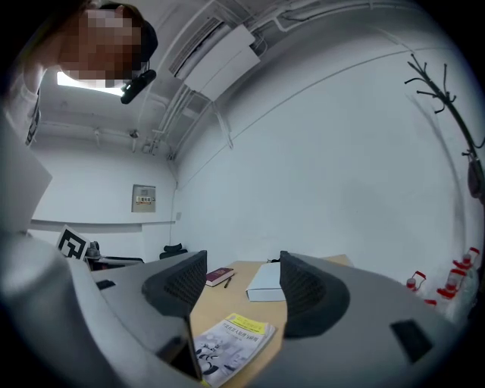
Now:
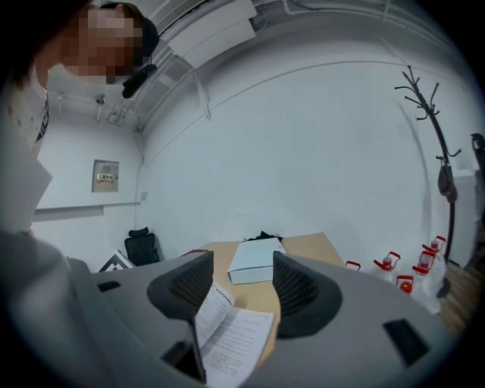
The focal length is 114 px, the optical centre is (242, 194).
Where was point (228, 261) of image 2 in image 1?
[248, 280]
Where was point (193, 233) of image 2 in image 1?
[222, 251]
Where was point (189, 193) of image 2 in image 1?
[219, 216]
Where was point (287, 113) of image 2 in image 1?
[301, 136]
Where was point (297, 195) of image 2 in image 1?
[317, 218]
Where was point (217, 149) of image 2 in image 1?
[241, 176]
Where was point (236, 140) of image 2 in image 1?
[257, 167]
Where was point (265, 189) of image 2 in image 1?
[286, 213]
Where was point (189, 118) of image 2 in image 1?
[215, 148]
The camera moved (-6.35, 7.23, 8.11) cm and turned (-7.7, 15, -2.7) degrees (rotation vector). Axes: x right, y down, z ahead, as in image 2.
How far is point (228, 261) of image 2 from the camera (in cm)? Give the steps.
Same point in image 1: (248, 280)
Lens distortion: too large to triangulate
Depth by eye ≈ 60.1 cm
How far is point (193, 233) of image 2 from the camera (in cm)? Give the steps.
Same point in image 1: (222, 251)
Lens distortion: small
Without the rotation = (222, 251) rotated by (7.7, -15, 2.7) degrees = (189, 235)
Shift in x = 189 - 193 = -4 px, too small to triangulate
Depth by eye ≈ 115.2 cm
